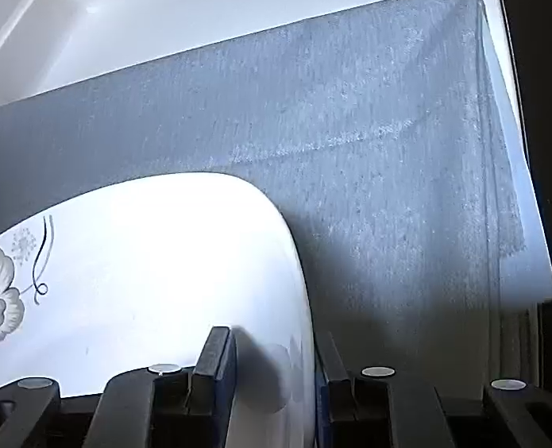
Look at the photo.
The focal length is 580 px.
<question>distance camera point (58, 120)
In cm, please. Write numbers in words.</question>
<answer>Thirty-nine centimetres</answer>
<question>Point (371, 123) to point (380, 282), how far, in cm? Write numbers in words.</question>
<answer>Eight centimetres</answer>
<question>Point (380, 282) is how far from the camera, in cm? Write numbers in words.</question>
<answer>Twenty-two centimetres</answer>
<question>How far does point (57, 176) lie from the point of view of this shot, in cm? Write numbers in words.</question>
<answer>Thirty-five centimetres</answer>
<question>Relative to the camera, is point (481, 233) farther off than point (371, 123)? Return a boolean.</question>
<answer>False</answer>
